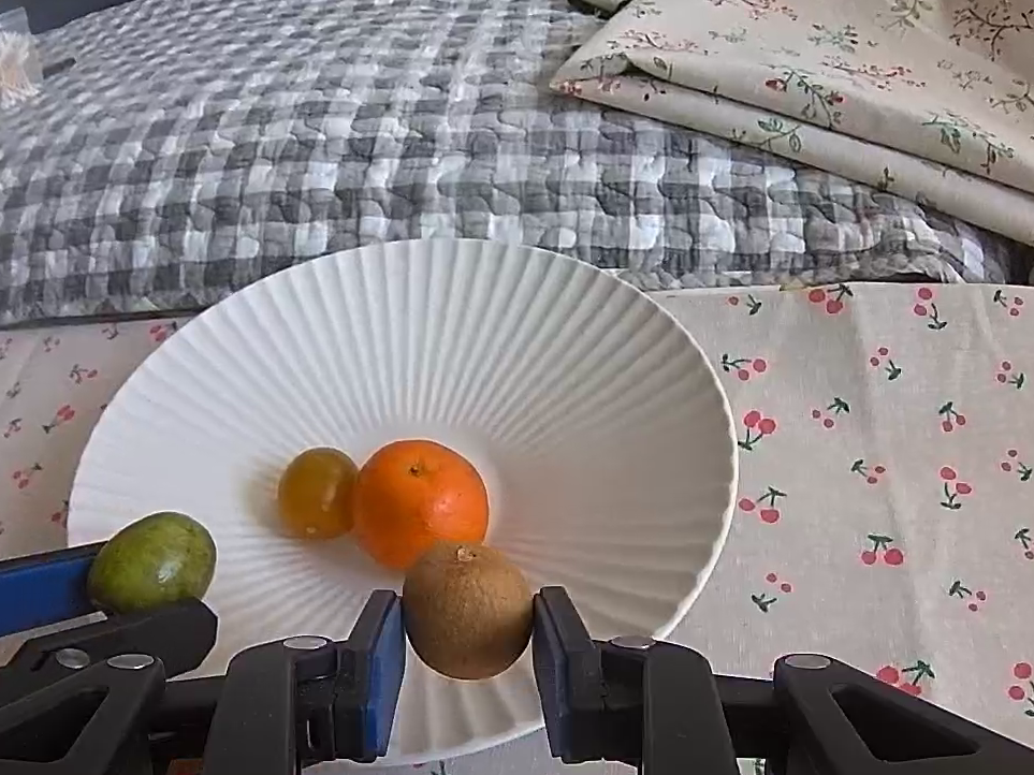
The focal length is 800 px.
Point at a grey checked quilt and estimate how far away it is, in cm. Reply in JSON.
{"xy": [228, 131], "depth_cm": 40.2}
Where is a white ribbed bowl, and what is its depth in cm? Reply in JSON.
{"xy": [591, 417], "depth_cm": 27.1}
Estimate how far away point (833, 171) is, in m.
0.329
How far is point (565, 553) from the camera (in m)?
0.239
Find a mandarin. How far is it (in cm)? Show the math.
Pixel: (418, 490)
Opposite edges: (354, 523), (479, 476)
Span in pixels = √((479 - 354)² + (523 - 476)²) = 134 px
Real span ≈ 4.1 cm
Distance from the camera = focal length × real span / span in pixels = 800 × 4.1 / 134 = 24.5 cm
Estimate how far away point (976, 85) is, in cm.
35.0
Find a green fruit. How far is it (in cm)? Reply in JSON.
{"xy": [161, 557], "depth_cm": 18.2}
